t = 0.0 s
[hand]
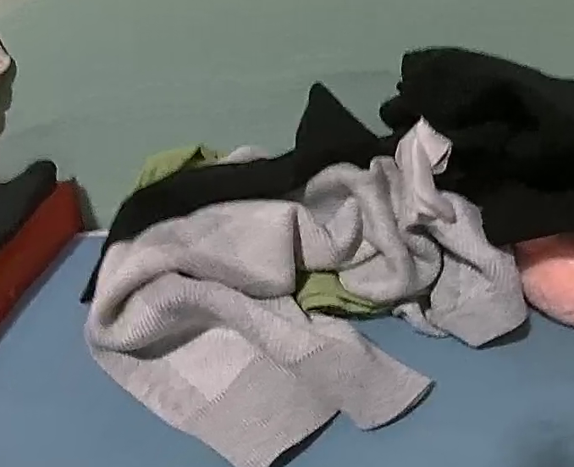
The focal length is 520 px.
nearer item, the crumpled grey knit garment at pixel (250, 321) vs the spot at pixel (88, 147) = the crumpled grey knit garment at pixel (250, 321)
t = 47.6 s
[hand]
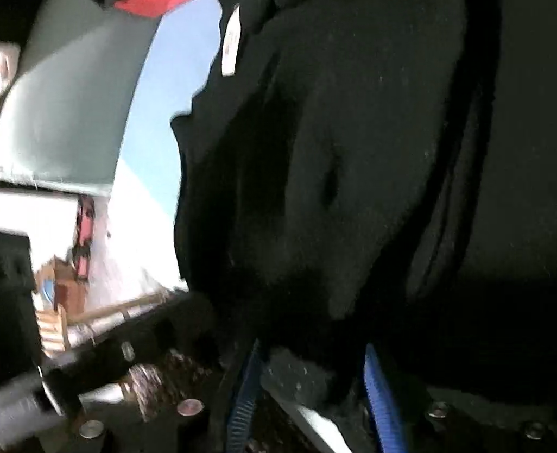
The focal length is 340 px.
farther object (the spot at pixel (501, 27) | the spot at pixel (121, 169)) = the spot at pixel (121, 169)
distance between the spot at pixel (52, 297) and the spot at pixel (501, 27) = 145.2 in
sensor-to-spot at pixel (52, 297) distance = 109.8 in
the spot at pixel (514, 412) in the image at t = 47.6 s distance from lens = 3.2 in
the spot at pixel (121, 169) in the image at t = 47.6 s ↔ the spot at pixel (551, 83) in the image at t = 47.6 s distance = 18.5 in
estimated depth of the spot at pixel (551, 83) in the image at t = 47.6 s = 3.2 in
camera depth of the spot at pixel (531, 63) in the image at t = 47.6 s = 3.4 in
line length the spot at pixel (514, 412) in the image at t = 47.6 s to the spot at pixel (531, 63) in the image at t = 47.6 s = 5.1 in
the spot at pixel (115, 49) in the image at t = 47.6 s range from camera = 15.0 in
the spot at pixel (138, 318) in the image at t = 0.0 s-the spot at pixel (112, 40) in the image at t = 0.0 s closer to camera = the spot at pixel (138, 318) in the image at t = 0.0 s
